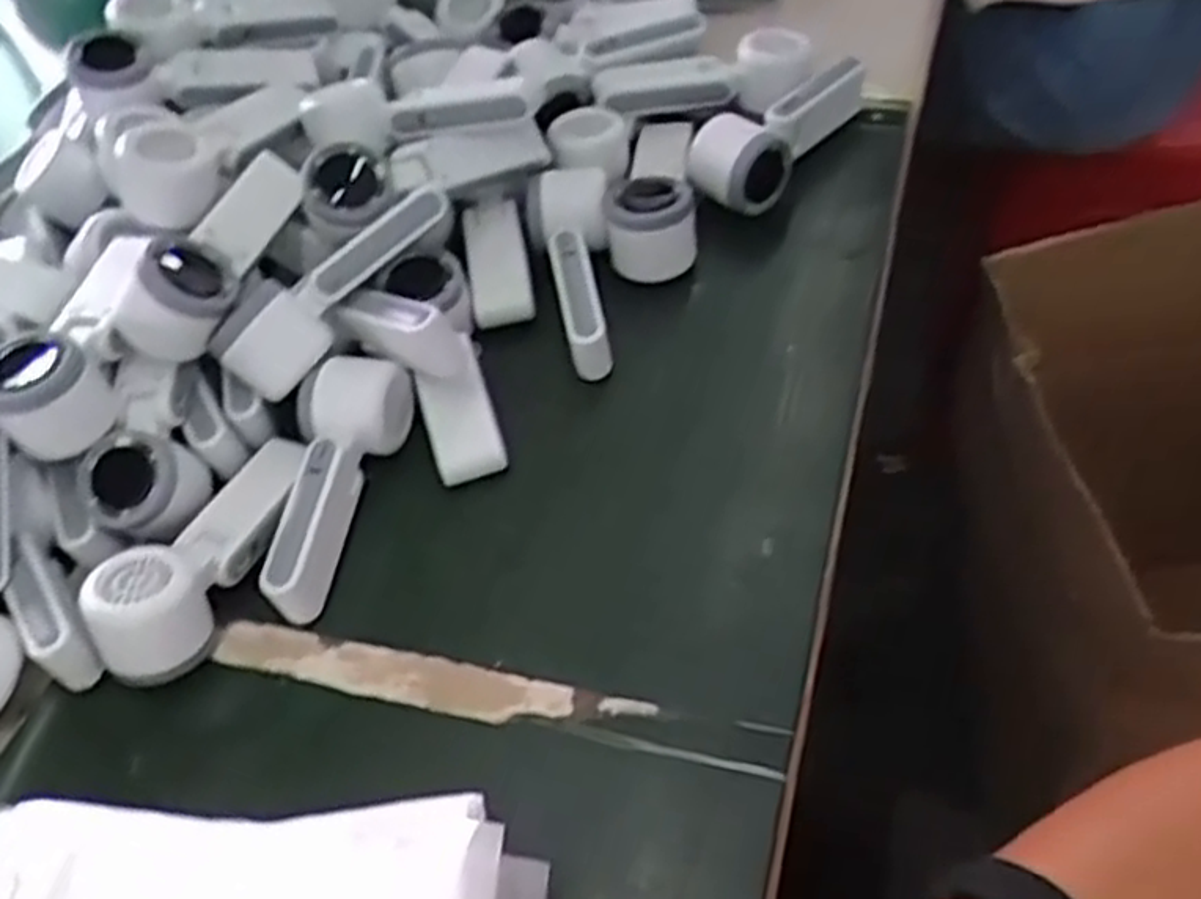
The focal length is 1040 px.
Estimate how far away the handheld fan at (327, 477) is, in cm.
61.4
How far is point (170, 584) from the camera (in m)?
0.56
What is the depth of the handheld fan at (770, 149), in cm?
76.1
